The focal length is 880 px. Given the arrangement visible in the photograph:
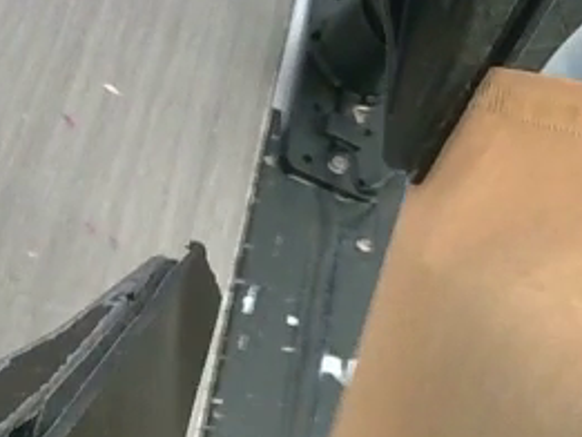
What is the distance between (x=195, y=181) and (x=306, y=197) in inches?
2.91

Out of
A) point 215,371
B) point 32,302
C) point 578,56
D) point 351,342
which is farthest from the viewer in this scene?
point 578,56

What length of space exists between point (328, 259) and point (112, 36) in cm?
18.4

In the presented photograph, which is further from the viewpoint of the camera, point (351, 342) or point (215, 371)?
point (351, 342)

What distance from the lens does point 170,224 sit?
492 millimetres

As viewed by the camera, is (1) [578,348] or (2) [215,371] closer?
(1) [578,348]

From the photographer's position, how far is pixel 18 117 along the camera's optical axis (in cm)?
47.0

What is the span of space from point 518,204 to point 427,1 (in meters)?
0.066

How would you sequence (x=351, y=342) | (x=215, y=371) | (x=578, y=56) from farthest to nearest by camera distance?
(x=578, y=56), (x=351, y=342), (x=215, y=371)

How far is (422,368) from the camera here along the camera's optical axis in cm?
13.2

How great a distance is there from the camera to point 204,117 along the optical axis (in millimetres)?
531

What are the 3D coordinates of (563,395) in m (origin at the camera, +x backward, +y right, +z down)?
(-0.101, 0.032, 0.021)

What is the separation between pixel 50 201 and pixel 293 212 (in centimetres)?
14.5

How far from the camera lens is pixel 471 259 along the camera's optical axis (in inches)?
5.21

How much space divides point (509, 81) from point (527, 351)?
0.214ft

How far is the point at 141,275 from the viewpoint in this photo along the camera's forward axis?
0.444 ft

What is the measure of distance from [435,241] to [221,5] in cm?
44.9

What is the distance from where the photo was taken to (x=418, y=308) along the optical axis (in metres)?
0.144

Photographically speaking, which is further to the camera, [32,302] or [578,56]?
[578,56]

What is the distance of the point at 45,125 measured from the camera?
47.6 cm

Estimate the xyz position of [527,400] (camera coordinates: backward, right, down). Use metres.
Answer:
(-0.101, 0.028, 0.021)

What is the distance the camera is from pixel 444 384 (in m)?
0.122

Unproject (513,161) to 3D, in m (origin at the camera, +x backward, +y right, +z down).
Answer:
(-0.140, 0.036, -0.009)
